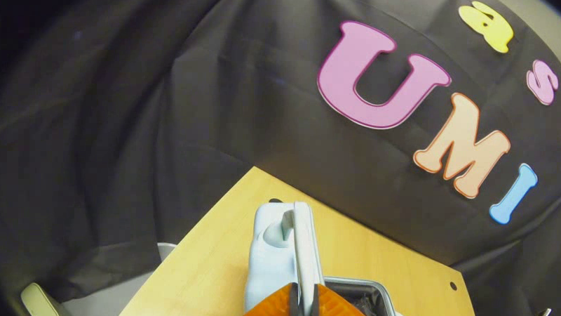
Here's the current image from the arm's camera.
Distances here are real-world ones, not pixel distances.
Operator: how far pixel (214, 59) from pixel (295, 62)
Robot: 24 cm
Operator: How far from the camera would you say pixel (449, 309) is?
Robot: 42 cm
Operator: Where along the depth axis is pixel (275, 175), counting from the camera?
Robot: 77 cm
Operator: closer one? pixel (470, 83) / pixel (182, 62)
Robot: Pixel (470, 83)
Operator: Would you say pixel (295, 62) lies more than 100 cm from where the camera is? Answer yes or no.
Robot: No
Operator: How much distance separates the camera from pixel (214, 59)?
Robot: 60 cm
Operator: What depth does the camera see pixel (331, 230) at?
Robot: 62 cm
